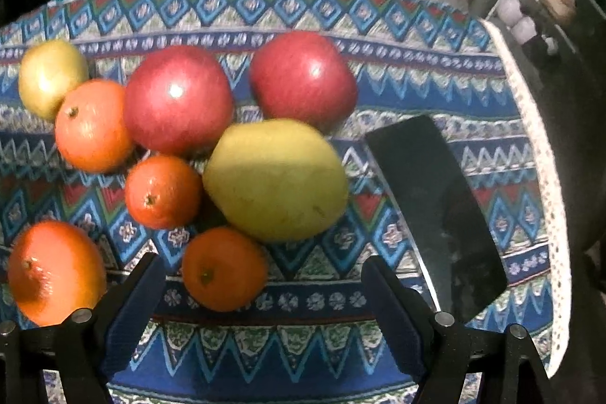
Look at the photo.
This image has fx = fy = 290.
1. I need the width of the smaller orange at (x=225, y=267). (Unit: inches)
1.7 in
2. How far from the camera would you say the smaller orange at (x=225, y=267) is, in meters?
0.134 m
